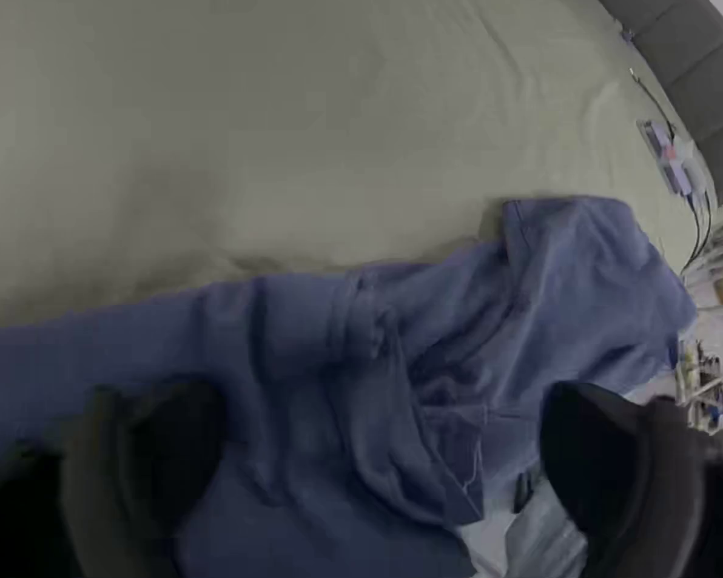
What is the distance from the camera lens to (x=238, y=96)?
0.502 feet

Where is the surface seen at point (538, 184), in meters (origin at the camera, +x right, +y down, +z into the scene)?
(0.138, -0.078, 0.235)

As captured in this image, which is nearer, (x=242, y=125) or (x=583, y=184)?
(x=242, y=125)

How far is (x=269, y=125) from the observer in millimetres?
157

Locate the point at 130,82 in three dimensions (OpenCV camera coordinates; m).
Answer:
(-0.123, -0.099, 0.130)

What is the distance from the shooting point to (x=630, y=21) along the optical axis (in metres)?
0.50

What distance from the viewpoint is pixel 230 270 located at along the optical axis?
137 mm

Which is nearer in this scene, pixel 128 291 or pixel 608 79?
pixel 128 291

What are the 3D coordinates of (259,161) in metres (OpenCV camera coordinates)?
(-0.050, -0.059, 0.151)

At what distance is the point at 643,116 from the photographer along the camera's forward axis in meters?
0.43

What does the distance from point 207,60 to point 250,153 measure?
6.8 centimetres

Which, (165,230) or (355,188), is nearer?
(165,230)

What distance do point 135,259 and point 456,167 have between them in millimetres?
185

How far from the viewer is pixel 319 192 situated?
0.16 metres

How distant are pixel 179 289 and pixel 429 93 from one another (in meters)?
0.20

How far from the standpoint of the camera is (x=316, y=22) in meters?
0.18

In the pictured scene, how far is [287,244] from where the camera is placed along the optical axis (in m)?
0.15

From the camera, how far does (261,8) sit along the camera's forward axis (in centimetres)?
17.0

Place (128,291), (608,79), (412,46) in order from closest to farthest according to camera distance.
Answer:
(128,291)
(412,46)
(608,79)

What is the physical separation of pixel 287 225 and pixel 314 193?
22 millimetres

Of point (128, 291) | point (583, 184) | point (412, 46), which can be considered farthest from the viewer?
point (583, 184)

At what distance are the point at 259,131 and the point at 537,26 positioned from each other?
44.6 centimetres

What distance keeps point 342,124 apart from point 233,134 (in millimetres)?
61
